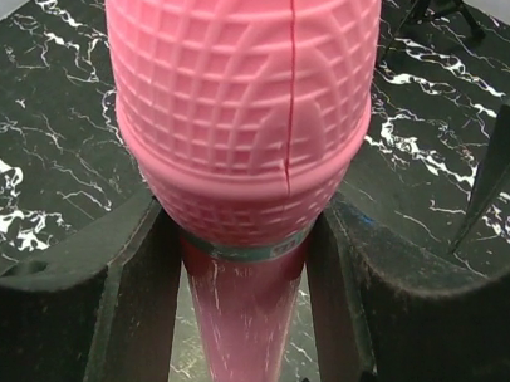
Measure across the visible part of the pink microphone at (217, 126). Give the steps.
Physical span: about 4.1 cm
Opposite edges: (119, 126), (366, 126)
Apparent span = 366 - 119 = 247 px
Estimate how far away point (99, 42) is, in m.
0.64
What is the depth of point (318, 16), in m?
0.06
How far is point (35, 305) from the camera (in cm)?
3.2
